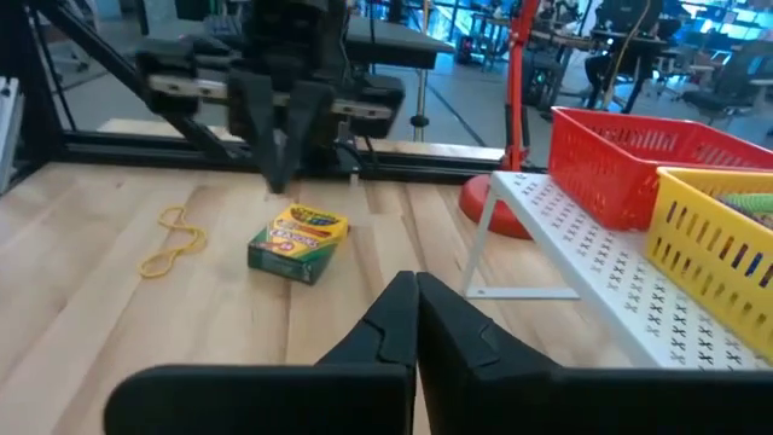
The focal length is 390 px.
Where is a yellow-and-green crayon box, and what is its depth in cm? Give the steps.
Location: (291, 249)
Edges: (261, 231), (334, 252)
Size in pixels = √((334 − 261)² + (252 − 231)²) = 76 px
Physical size ≈ 7.9 cm
Distance = focal length × physical size / size in pixels = 390 × 7.9 / 76 = 40.5 cm
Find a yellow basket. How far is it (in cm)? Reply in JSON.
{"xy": [709, 247], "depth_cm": 20.3}
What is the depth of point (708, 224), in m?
0.203
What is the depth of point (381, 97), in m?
0.299
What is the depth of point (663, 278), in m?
0.233
